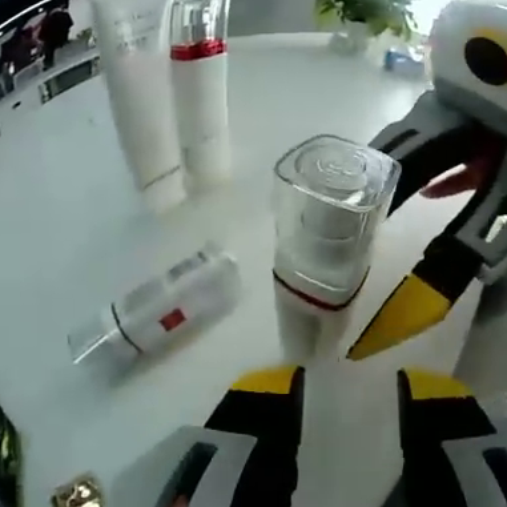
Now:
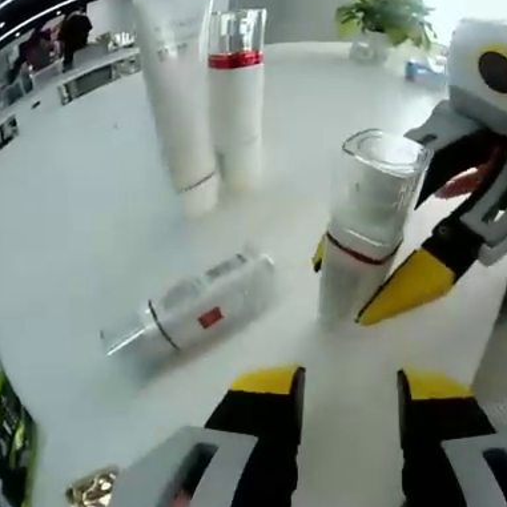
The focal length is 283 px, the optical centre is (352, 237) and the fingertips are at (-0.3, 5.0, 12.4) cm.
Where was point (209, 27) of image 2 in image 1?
[171, 18]
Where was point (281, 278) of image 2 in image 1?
[244, 276]
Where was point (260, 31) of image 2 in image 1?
[223, 19]
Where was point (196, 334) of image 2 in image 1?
[159, 337]
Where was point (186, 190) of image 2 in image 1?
[146, 188]
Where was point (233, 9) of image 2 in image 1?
out of view
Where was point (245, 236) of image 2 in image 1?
[208, 232]
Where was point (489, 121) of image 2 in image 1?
[478, 115]
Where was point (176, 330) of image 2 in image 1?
[139, 334]
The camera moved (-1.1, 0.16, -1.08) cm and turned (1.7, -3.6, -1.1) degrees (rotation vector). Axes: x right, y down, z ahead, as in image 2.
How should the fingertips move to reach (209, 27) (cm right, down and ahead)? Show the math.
In image 1: (171, 18)
Lens distortion: too large to triangulate
Depth by eye ≈ 13.9 cm
Right of the camera ≈ -10.1 cm
Down from the camera ≈ -15.0 cm
Offset = (right, down, depth) - fingertips = (-10.1, -15.0, 13.9) - (-0.3, 5.0, 12.4) = (-9.8, -20.0, 1.5) cm
Would closing now pinch that exact spot? no
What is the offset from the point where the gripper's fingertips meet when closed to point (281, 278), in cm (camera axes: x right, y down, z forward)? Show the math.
In image 1: (244, 276)
Lens distortion: too large to triangulate
Depth by eye ≈ 19.1 cm
Right of the camera = (x - centre x) * depth / focal length = (281 - 352) * 19.1 / 283 = -4.8 cm
Down from the camera = (y - centre y) * depth / focal length = (278 - 237) * 19.1 / 283 = 2.8 cm
Offset = (right, down, depth) - fingertips = (-4.8, 2.8, 19.1) - (-0.3, 5.0, 12.4) = (-4.5, -2.2, 6.7) cm
Would closing now pinch that exact spot? no
